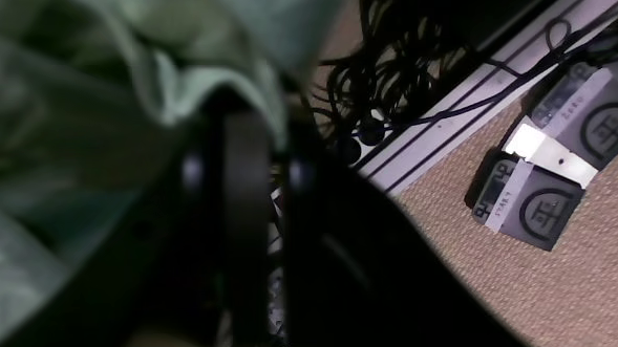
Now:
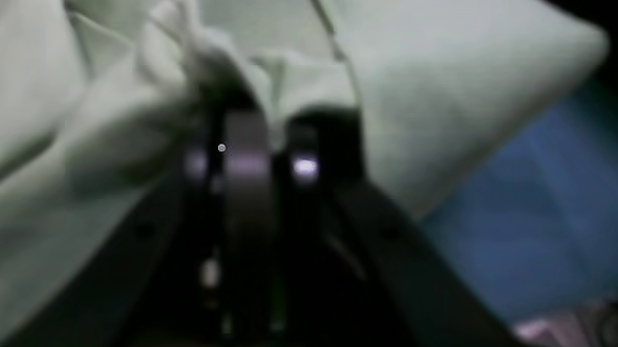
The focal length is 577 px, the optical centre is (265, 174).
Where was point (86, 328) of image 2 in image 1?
on the gripper
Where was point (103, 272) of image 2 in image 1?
on the gripper
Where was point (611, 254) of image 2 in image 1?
out of view
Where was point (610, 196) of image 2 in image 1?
out of view
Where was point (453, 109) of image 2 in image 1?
out of view
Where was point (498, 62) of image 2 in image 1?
out of view
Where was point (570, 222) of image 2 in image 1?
out of view
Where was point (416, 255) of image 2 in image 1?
on the gripper
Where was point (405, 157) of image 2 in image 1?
out of view
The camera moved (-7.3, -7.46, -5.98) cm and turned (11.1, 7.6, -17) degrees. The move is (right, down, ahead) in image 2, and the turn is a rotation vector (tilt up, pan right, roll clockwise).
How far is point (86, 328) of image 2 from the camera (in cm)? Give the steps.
Same point in image 1: it moves with the camera, so can't triangulate
Depth by eye: about 6.6 cm
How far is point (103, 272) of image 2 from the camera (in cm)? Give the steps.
Same point in image 1: it moves with the camera, so can't triangulate
Depth by eye: about 7.6 cm
